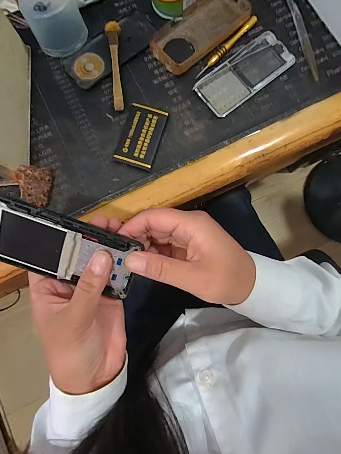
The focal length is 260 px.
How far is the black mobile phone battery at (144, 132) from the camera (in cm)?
31.6
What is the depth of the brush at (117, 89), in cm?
32.0
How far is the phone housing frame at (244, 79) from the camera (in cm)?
32.9
